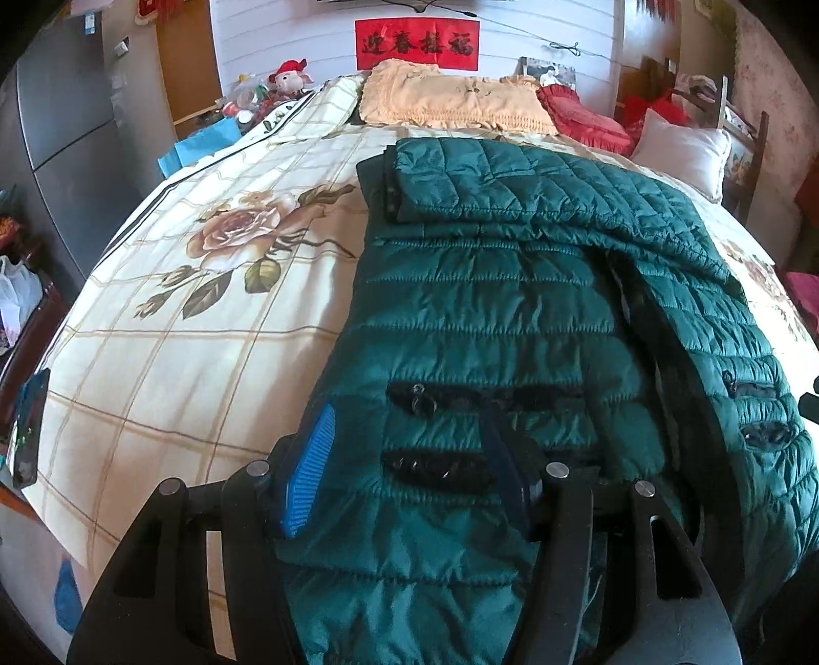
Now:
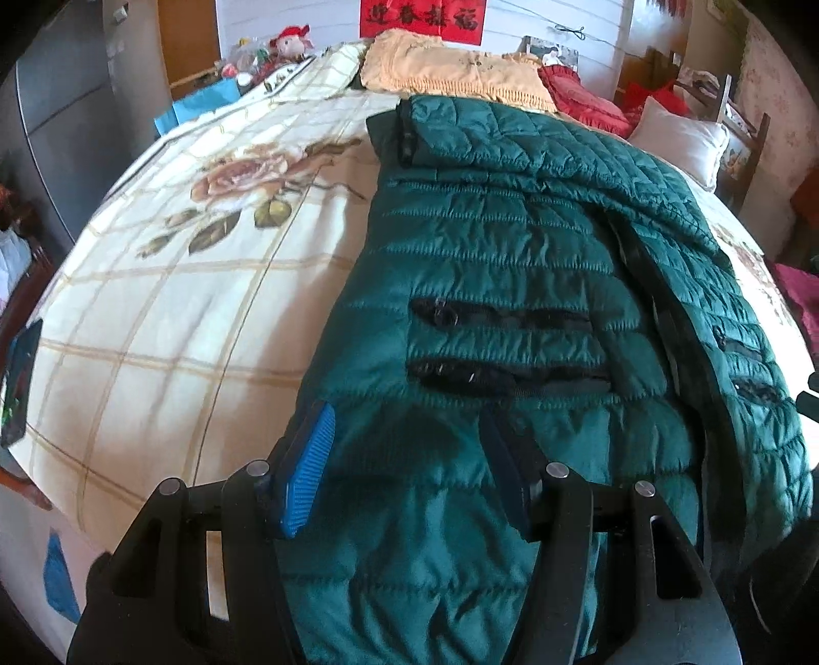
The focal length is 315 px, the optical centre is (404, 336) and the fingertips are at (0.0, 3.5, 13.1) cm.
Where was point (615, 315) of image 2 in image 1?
[612, 386]
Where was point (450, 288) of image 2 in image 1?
[431, 369]
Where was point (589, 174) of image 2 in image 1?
[588, 216]
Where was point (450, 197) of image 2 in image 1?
[438, 256]
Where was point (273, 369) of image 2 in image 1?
[259, 449]
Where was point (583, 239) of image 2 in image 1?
[581, 294]
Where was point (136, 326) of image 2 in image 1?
[135, 391]
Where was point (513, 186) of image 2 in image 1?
[507, 237]
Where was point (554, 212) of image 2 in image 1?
[550, 264]
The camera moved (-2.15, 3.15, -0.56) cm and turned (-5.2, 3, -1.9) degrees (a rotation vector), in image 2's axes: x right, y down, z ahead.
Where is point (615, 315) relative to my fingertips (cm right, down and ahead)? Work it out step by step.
Match in image 1: (612, 386)
Lens distortion: too large to triangulate
Depth ≈ 16.7 cm
Right of the camera ≈ 13.4 cm
Down from the camera ≈ -1.3 cm
From the fingertips = (right, down, depth) - fingertips = (13.4, -1.3, 16.7) - (0.0, 3.5, 13.1) = (13.4, -4.8, 3.6) cm
Between the fingers? no
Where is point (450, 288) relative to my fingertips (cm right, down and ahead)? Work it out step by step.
Match in image 1: (431, 369)
Lens distortion: small
With the camera's turn undone = (431, 369) rotated by (5.2, -3, 1.9) degrees = (414, 341)
Parallax in y = 341 - 288 = 53 px
Pixels from centre = 341 - 336 = 5 px
Depth = (focal length * move down - pixels from centre * move ahead) / parallax = (315 * 3.15 - 5 * (-0.56)) / 53 = (992.25 - (-2.8)) / 53 = 995.05 / 53 = 18.8 cm
Right of the camera = (x - centre x) * depth / focal length = (450 - 404) * 18.8 / 315 = 2.7 cm
Down from the camera = (y - centre y) * depth / focal length = (288 - 336) * 18.8 / 315 = -2.9 cm
From the fingertips = (right, down, depth) - fingertips = (2.7, -2.9, 18.8) - (0.0, 3.5, 13.1) = (2.7, -6.4, 5.7) cm
Between the fingers? no
